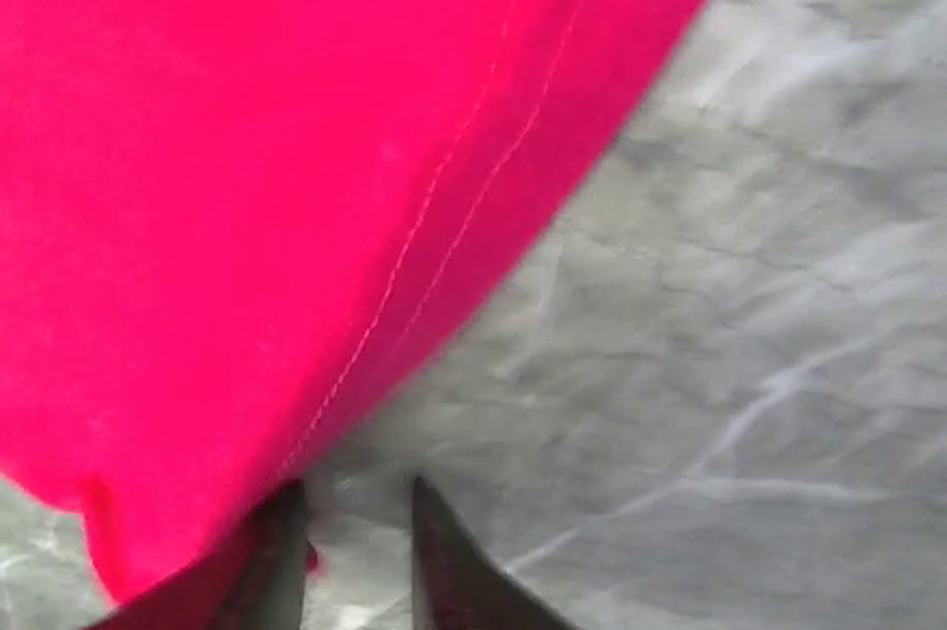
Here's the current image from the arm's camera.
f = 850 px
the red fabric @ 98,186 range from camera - 11.9 cm
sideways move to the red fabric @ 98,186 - 3.5 cm to the left
